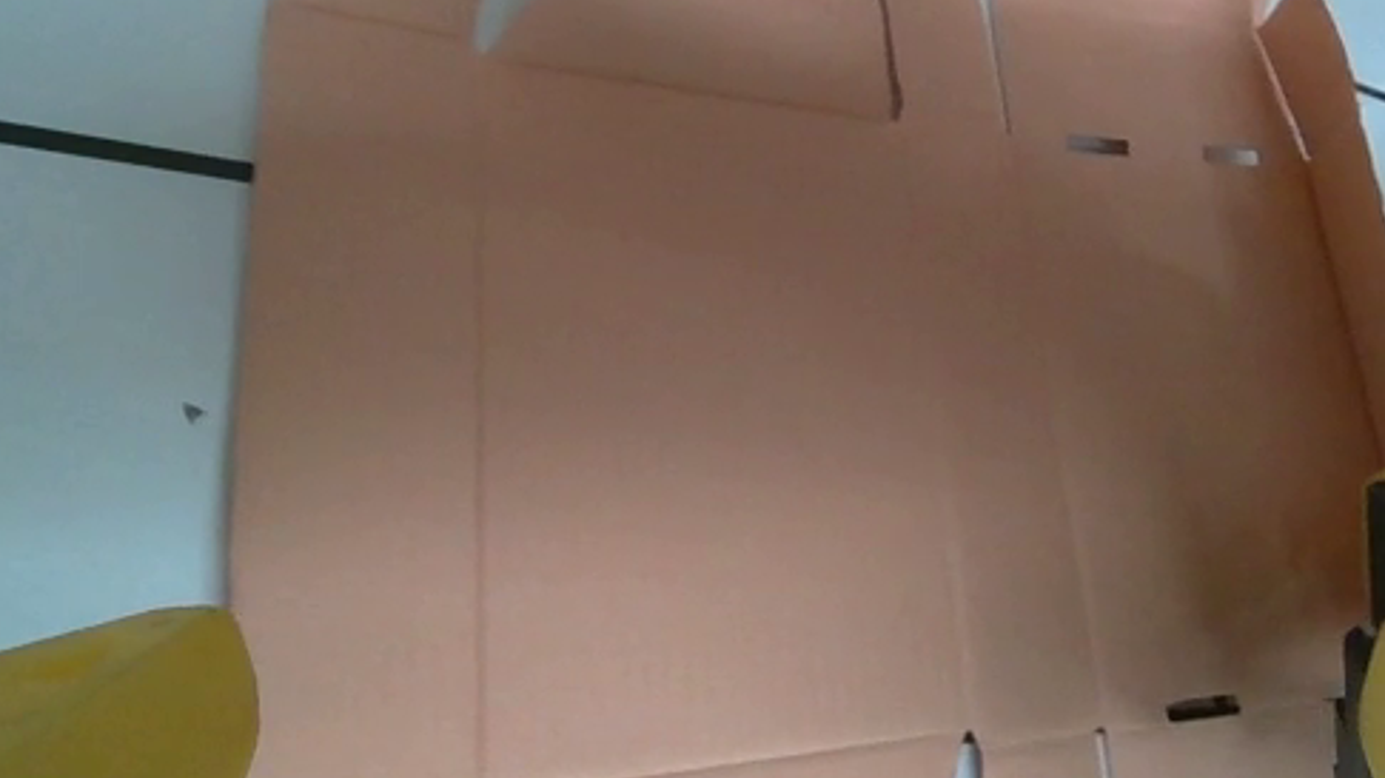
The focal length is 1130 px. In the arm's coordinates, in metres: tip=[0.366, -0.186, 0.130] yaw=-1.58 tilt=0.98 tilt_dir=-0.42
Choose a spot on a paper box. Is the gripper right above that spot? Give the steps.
Paper box: at (742, 423)
Going straight down, the gripper lands at: (440, 701)
Offset right in the picture ≈ 0.054 m
Offset up in the picture ≈ 0.056 m
Picture right, in the arm's axes = (cos(yaw), sin(yaw)) = (cos(-1.58), sin(-1.58)) = (-0.009, -1.000)
Picture up, in the arm's axes = (-sin(yaw), cos(yaw)) = (1.000, -0.009)
Move = offset right × picture right + offset up × picture up = 0.054 × (-0.009, -1.000) + 0.056 × (1.000, -0.009) = (0.056, -0.055) m
Target = tip + move = (0.366, -0.186) + (0.056, -0.055) = (0.422, -0.241) m
Length of the move = √(0.056² + (-0.055)²) = 0.078 m
Lined up (within 0.02 m)? 0.078 ≥ 0.02, so no
